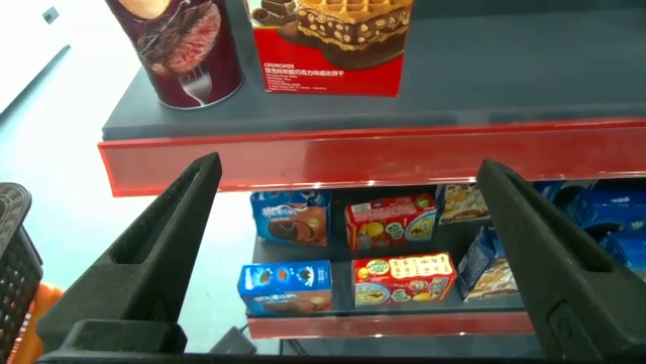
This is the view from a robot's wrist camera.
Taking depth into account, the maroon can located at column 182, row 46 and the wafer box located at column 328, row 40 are 0.09 m apart.
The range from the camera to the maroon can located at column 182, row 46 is 0.20 m.
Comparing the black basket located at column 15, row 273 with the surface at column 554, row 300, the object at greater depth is the black basket located at column 15, row 273.
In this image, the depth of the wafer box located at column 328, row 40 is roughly 0.20 m.
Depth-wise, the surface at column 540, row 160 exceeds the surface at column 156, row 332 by 0.16 m.
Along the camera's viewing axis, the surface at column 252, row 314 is 0.53 m out.
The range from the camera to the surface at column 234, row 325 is 1.04 m.
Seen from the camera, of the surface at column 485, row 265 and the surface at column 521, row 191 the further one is the surface at column 485, row 265.
